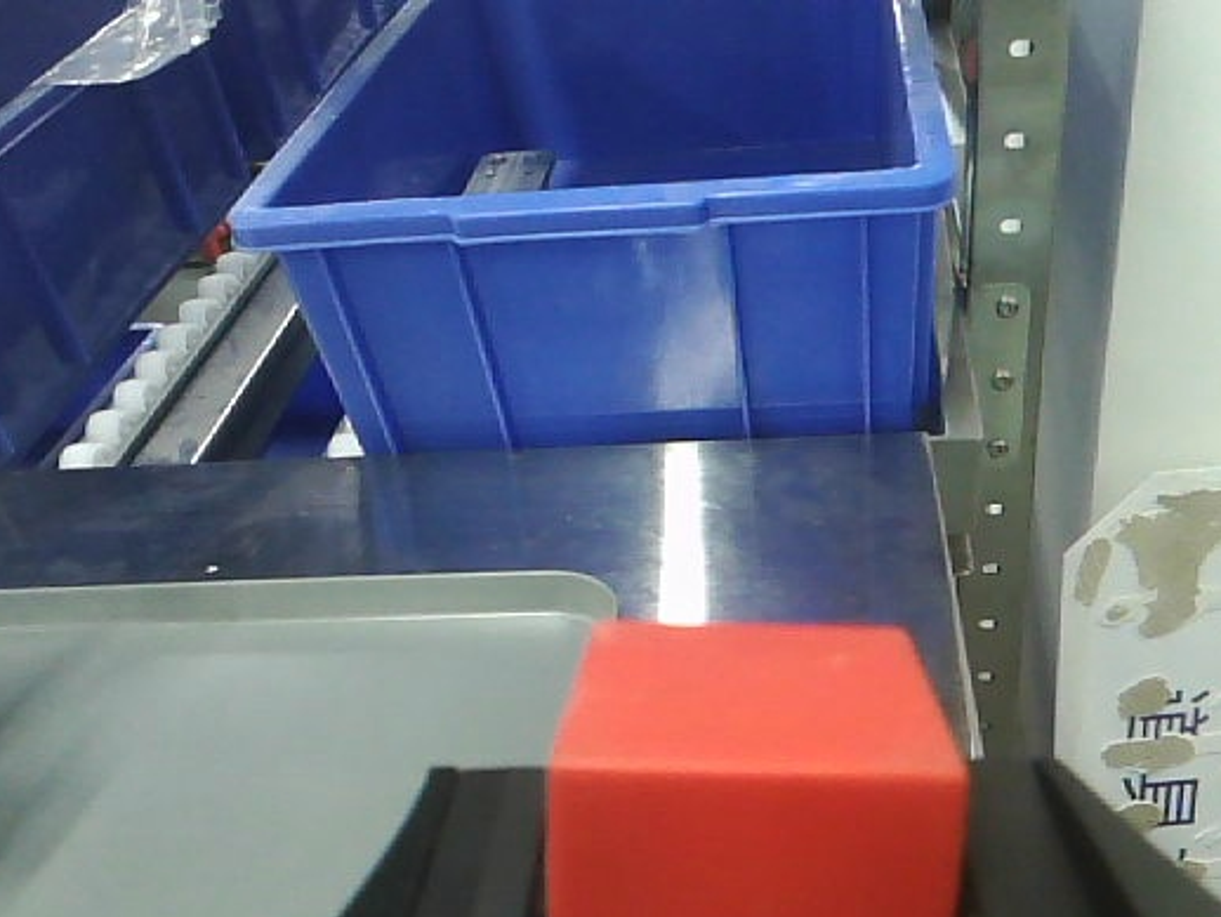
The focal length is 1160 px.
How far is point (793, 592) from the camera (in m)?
0.498
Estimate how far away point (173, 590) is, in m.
0.505
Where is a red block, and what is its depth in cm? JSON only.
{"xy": [753, 859], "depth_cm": 8.7}
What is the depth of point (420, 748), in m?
0.427
